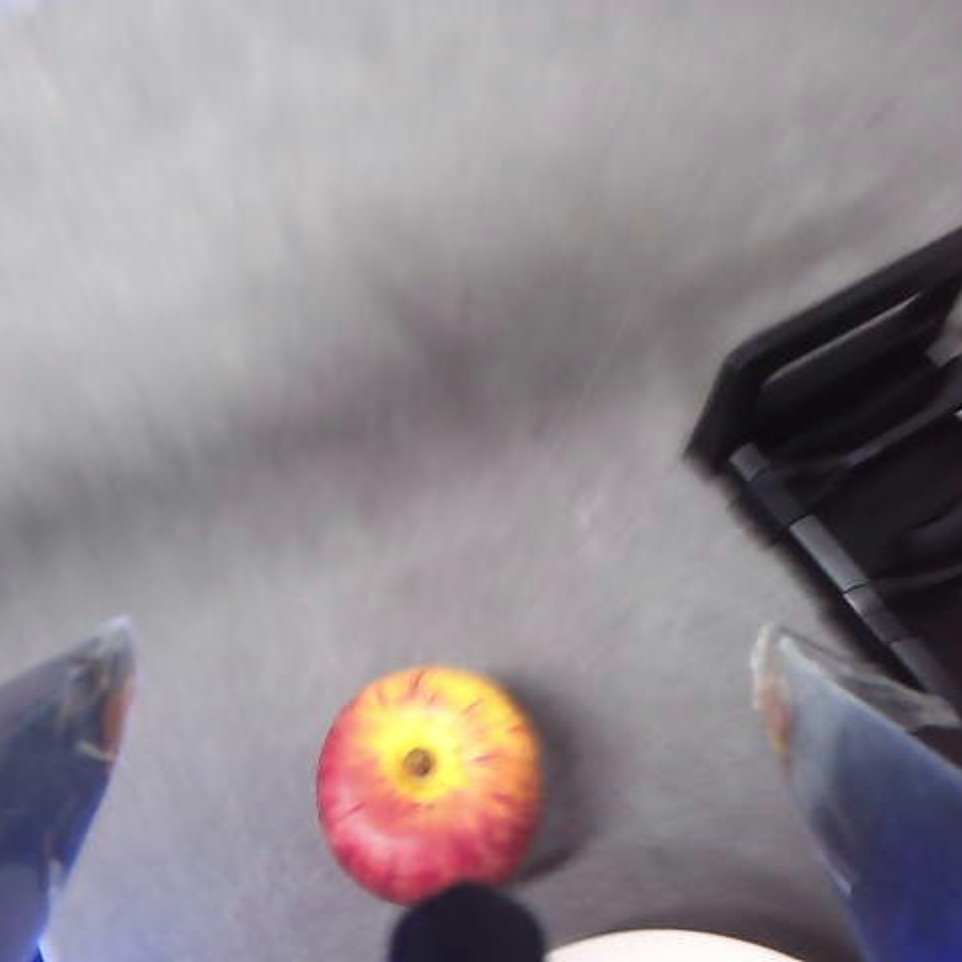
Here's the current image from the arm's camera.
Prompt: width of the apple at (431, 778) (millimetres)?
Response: 68 mm

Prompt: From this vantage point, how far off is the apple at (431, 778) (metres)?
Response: 0.265 m

